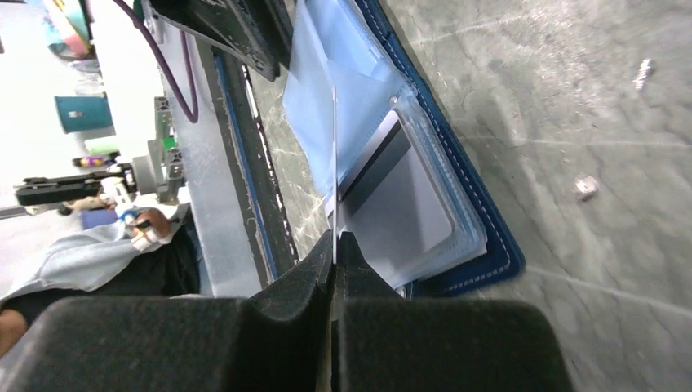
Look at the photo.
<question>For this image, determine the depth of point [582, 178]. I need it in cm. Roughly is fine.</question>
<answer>9 cm</answer>
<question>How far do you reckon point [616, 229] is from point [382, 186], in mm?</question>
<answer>82 mm</answer>
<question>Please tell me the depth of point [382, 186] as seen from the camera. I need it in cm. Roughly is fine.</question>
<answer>15 cm</answer>
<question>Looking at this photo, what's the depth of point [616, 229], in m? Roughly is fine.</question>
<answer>0.09 m</answer>
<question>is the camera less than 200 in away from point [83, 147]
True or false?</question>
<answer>true</answer>
